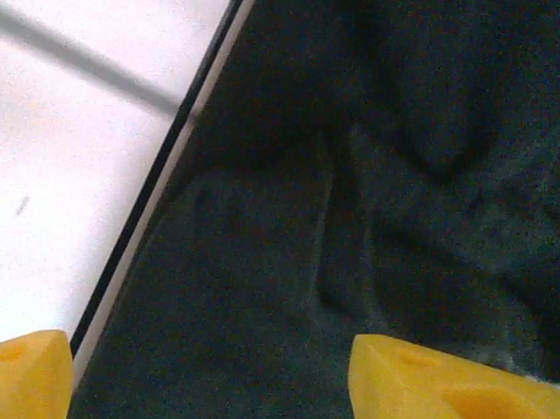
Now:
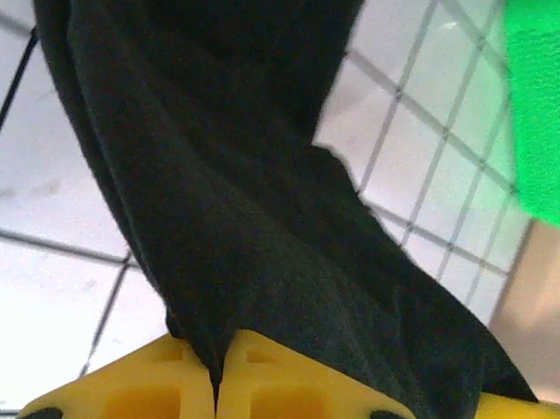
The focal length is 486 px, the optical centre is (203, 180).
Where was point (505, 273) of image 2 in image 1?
out of view
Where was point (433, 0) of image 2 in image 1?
out of view
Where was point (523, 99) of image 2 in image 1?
out of view
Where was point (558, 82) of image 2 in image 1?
out of view
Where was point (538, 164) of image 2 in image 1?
out of view
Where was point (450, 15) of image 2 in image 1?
out of view
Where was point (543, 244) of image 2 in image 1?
out of view
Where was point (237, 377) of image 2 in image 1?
on the gripper
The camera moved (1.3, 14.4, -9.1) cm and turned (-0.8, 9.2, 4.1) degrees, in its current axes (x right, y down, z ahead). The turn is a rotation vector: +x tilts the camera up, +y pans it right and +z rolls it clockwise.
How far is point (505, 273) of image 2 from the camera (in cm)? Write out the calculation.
Same point in image 1: out of view, so can't triangulate
Depth ~ 66.1 cm
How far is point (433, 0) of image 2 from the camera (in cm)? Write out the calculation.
Same point in image 1: out of view, so can't triangulate
Depth ~ 42.2 cm
